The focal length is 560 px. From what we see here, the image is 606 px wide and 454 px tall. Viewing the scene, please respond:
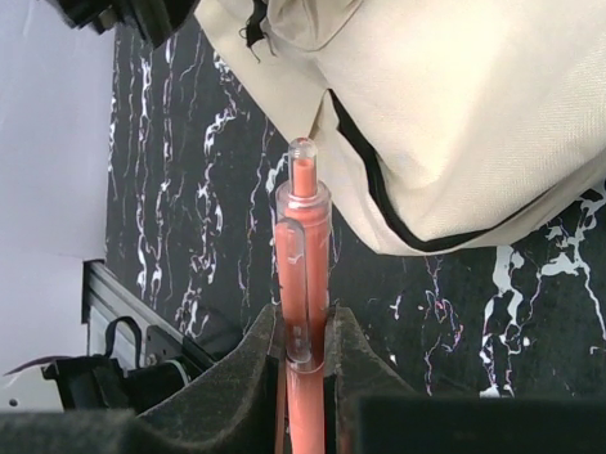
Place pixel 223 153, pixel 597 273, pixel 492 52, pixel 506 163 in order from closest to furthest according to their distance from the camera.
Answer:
pixel 506 163
pixel 492 52
pixel 597 273
pixel 223 153

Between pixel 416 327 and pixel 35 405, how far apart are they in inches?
12.45

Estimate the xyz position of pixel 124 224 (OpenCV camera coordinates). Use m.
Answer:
(-0.218, -0.002, 0.700)

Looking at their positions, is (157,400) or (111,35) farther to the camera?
(111,35)

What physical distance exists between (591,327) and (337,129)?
0.165 meters

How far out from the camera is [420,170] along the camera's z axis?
0.266 m

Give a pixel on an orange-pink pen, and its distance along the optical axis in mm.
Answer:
[304,241], 117 mm

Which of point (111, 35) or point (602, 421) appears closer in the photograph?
point (602, 421)

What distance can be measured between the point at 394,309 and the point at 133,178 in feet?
1.393

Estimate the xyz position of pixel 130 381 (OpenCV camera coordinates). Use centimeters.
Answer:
(-16.2, 14.7, 53.2)

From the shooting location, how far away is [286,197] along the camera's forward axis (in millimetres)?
116

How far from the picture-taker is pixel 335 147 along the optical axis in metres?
0.332

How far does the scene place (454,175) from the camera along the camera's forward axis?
0.230 metres

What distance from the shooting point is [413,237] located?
242 millimetres

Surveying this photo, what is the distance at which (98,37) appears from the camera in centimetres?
73.1

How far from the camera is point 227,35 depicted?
40.6 centimetres

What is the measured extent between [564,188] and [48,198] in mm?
694

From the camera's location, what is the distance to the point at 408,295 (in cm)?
34.8
